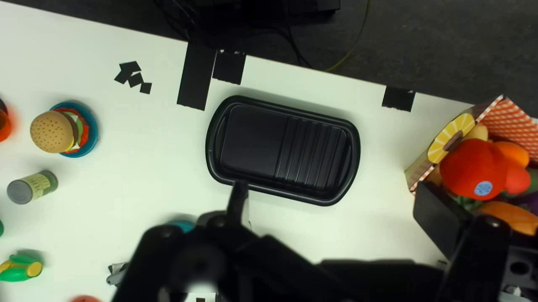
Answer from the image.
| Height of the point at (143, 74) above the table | 0.0cm |
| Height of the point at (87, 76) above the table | 0.0cm |
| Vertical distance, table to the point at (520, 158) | 6.1cm |
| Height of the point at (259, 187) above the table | 2.8cm |
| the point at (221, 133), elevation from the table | 1.6cm |
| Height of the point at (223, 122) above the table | 1.9cm |
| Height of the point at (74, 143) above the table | 3.5cm |
